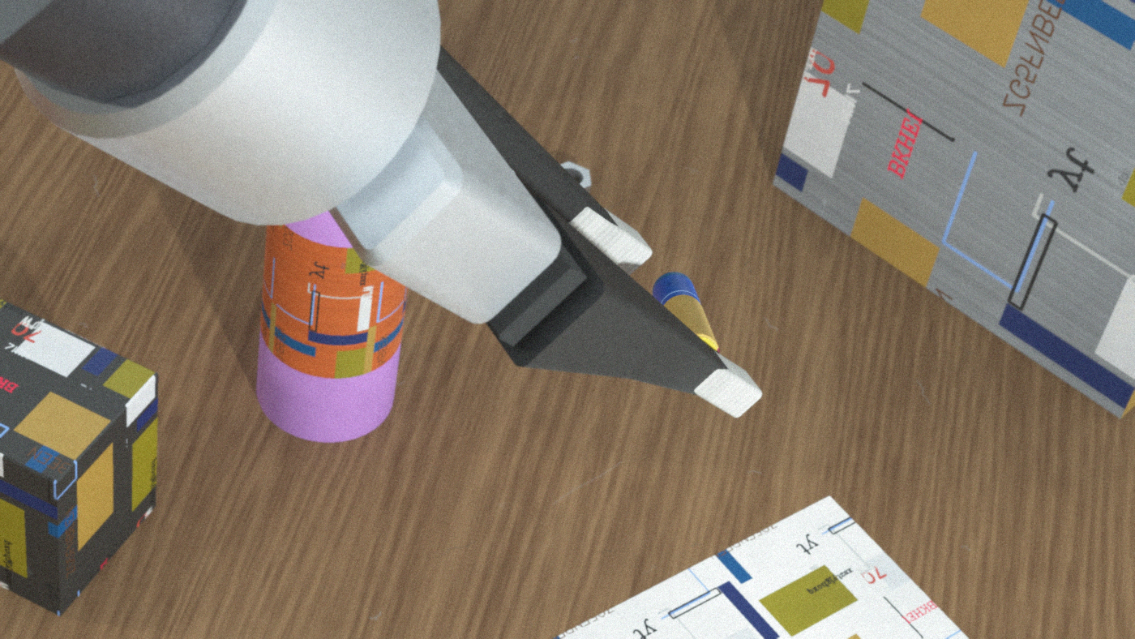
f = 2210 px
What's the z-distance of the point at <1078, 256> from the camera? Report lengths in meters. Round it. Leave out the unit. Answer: 0.99
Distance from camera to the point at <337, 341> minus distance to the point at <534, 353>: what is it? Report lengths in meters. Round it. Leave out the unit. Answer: 0.49
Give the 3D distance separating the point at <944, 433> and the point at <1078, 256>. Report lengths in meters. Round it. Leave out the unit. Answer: 0.10
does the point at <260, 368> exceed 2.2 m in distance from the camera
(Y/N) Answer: N
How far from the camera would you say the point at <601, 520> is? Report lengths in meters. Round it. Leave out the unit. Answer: 0.94
